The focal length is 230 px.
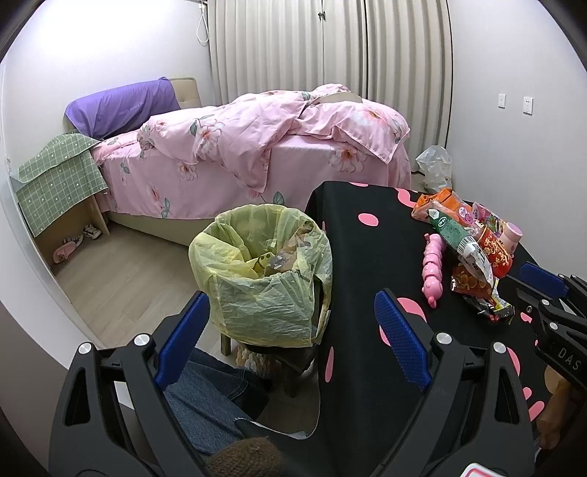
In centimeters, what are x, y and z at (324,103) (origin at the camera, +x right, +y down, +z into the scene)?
(11.1, -43.0, 64.4)

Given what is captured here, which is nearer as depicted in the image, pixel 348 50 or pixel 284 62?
pixel 348 50

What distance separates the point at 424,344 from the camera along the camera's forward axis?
0.066m

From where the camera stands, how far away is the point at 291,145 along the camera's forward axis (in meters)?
0.632

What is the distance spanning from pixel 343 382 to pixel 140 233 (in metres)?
1.531

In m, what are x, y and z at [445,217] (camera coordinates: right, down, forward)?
(0.254, -0.027, 0.307)

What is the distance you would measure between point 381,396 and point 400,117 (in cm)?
93.8

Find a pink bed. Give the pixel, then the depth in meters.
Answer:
[250, 161], 0.628 meters

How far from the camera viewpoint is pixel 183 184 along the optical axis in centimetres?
85.2

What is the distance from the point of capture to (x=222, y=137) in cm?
58.5

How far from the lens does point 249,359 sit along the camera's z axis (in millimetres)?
563

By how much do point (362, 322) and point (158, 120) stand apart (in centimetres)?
98.2

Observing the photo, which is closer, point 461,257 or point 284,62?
point 461,257

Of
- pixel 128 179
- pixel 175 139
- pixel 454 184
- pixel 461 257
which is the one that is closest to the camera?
pixel 461 257

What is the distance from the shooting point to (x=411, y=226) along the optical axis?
1.276 ft

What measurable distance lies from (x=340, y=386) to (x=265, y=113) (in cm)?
71.0

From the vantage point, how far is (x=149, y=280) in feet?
3.114

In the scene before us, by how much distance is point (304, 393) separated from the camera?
1.907 ft

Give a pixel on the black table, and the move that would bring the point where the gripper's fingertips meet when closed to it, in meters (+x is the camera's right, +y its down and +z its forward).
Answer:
(367, 279), offset (0.100, 0.024, 0.149)

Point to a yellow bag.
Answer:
(262,273)
